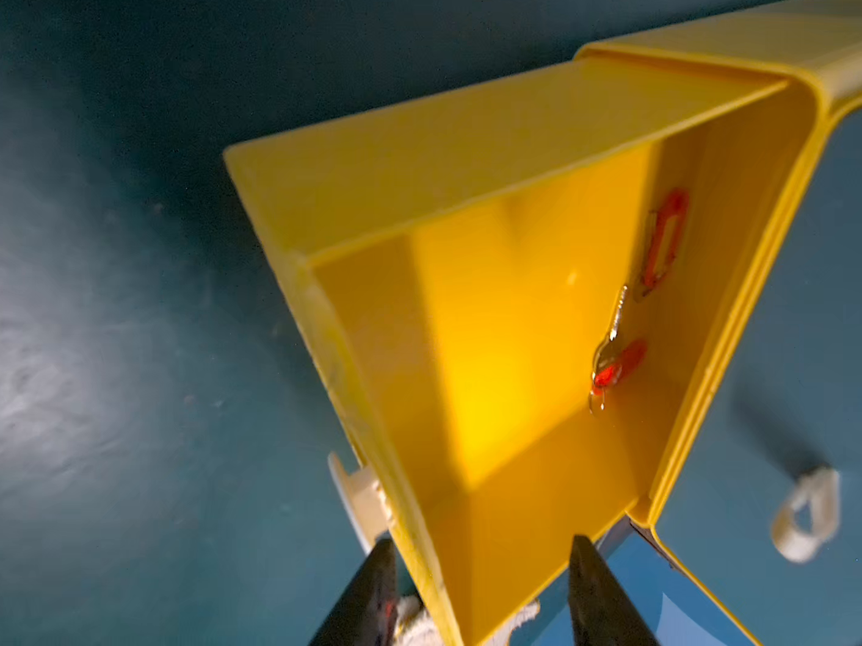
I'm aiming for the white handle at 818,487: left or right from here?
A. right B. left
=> A
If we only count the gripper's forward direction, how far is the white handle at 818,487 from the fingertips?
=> 0.016 m
